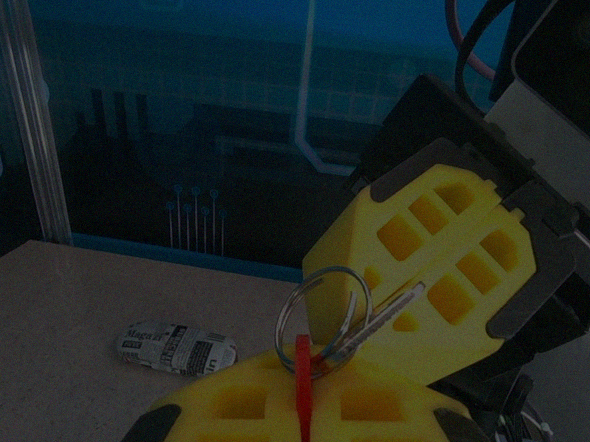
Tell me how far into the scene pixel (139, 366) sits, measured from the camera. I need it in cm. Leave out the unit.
51.1

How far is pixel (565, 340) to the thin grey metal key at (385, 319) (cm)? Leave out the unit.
8.8

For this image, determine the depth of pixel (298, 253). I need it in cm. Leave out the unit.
76.9

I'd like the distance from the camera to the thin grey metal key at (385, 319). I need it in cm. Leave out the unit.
8.1

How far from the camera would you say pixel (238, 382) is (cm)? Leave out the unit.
7.2

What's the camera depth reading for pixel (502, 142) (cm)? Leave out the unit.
12.2

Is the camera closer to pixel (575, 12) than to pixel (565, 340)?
Yep

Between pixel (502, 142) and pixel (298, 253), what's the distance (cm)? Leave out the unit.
65.6

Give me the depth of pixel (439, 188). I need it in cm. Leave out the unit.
10.6

